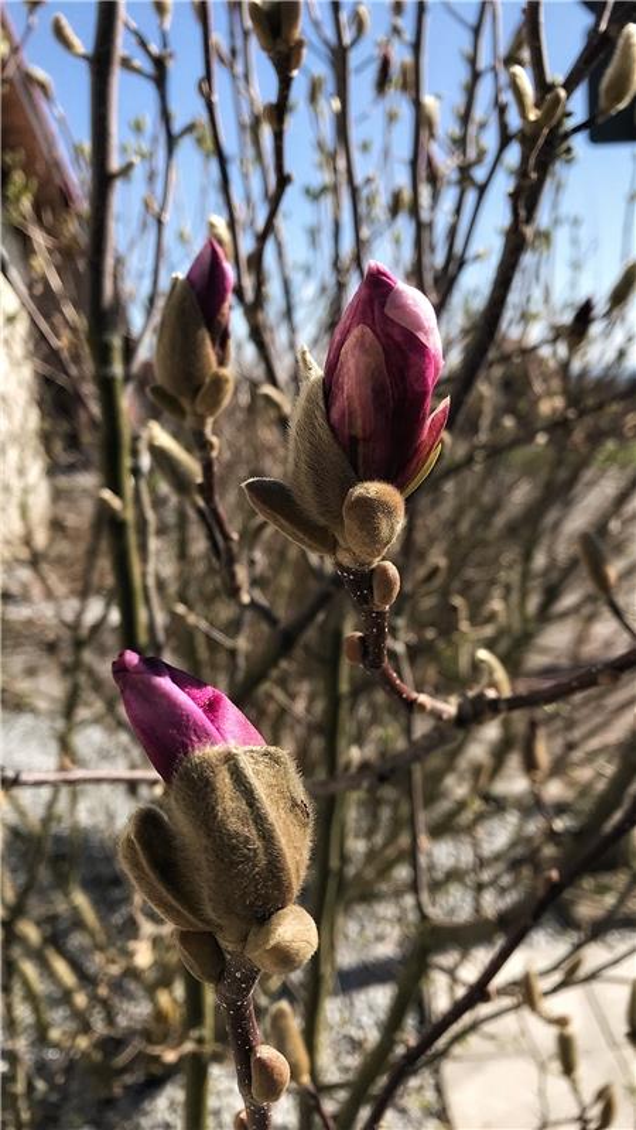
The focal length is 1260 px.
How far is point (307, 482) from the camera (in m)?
0.215
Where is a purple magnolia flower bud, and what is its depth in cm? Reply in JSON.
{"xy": [385, 382], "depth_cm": 20.7}
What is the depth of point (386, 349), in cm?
20.8
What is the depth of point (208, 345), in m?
0.273
